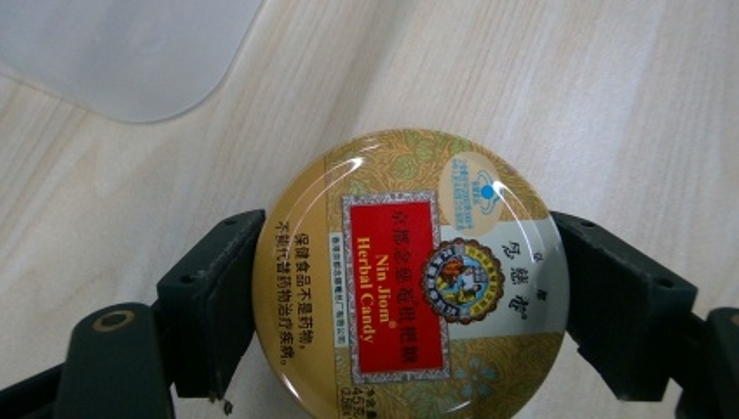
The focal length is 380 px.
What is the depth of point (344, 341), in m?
0.077
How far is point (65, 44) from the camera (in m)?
0.121
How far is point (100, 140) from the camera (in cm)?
11.7
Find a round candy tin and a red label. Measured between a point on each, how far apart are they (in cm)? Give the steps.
Round candy tin: at (412, 285), depth: about 7.8 cm
Red label: at (398, 329), depth: about 7.7 cm
Offset in the image plane: about 0.9 cm
Depth offset = 7.8 - 7.7 = 0.1 cm
Total distance = sqrt(offset in the image plane^2 + depth offset^2) = sqrt(0.9^2 + 0.1^2) = 0.9 cm
